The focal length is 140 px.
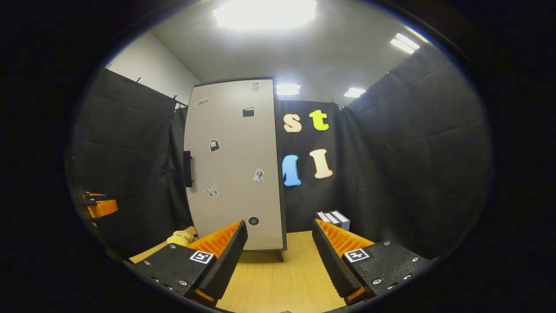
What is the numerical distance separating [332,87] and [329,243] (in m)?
1.173

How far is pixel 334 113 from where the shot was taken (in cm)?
46.0

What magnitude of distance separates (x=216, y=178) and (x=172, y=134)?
34.8cm

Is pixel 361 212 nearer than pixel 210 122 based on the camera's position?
No

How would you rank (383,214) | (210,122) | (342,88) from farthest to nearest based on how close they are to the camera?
(342,88), (383,214), (210,122)

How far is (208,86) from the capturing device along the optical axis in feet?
0.525

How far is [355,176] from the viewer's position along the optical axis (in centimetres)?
35.4

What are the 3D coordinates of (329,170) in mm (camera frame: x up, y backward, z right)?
(-36, -404, 155)

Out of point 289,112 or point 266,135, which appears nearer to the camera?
point 266,135

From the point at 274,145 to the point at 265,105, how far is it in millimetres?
59

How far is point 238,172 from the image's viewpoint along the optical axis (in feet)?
0.516

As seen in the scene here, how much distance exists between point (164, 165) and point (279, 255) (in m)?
0.413

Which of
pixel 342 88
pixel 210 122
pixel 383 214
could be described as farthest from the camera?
pixel 342 88

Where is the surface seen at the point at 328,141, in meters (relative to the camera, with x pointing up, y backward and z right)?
(0.069, -0.431, 0.162)

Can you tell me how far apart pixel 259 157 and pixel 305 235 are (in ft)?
0.831

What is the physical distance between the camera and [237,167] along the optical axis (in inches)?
6.20

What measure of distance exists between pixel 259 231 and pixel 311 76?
1055mm

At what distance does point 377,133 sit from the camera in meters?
0.277

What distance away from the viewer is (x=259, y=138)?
160 mm

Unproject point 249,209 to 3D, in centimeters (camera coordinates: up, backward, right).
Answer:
(-6.7, -15.6, -3.5)

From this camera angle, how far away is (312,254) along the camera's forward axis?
0.643 ft

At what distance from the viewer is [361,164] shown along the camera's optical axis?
340 mm
